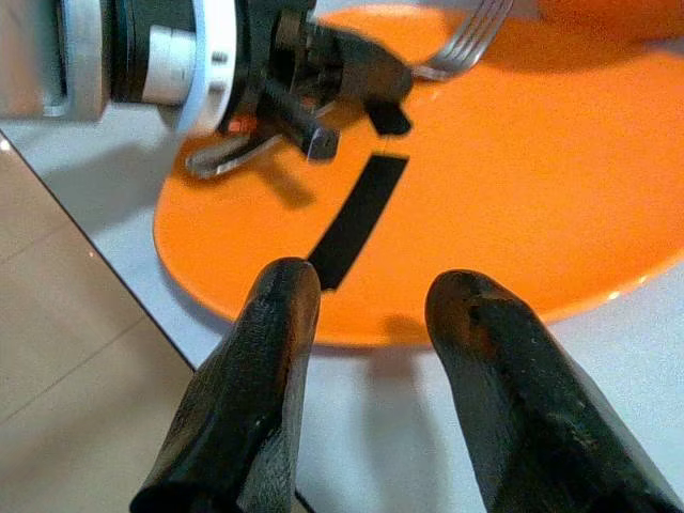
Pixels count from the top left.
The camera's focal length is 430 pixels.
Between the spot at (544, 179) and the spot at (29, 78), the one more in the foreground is the spot at (29, 78).
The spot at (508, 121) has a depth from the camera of 18.9 cm.
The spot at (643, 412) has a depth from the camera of 11.0 cm.
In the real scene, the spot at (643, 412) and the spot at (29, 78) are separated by 18.4 cm, point to point.
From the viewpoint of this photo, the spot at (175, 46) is 13.1 cm away.
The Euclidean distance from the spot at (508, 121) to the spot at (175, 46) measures 13.6 cm.
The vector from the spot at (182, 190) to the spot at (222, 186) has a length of 1.7 cm.
